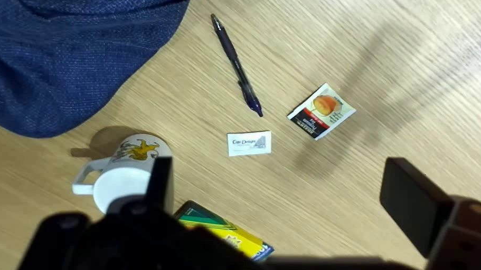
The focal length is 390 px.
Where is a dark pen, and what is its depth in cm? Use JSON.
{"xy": [246, 88], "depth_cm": 46.5}
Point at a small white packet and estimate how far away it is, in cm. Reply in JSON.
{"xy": [251, 143], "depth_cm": 51.4}
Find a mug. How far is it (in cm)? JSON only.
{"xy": [122, 181], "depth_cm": 45.6}
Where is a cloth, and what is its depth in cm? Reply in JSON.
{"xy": [46, 12], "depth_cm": 36.3}
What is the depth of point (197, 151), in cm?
53.2
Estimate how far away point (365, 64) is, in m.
0.45
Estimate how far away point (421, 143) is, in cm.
49.7
